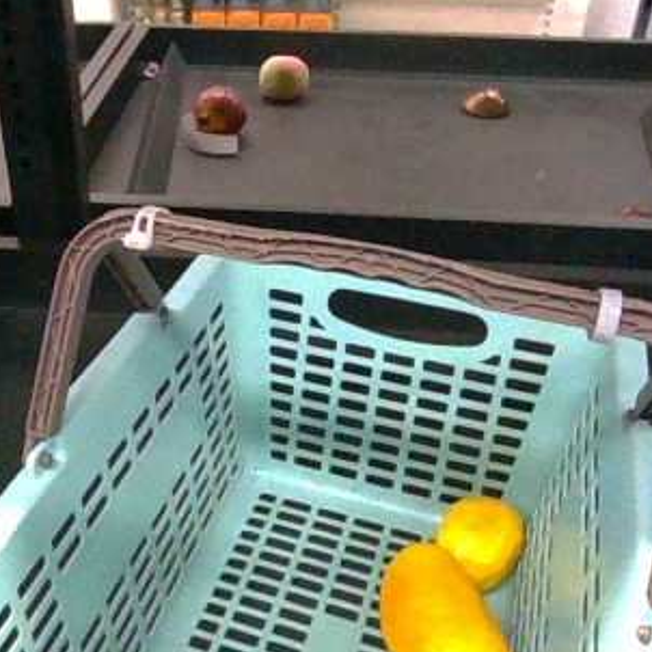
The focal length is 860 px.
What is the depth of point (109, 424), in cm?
47.0
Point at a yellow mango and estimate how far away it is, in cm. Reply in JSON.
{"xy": [445, 646], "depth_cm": 49.5}
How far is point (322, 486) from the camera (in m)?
0.664
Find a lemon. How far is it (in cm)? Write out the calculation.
Pixel: (482, 540)
Endpoints: (455, 502), (514, 568)
Span in the image = √((514 − 455)² + (568 − 502)²) = 89 px
Real span ≈ 5.6 cm
Distance = focal length × real span / span in the image = 860 × 5.6 / 89 = 54.1 cm
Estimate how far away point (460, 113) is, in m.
1.463
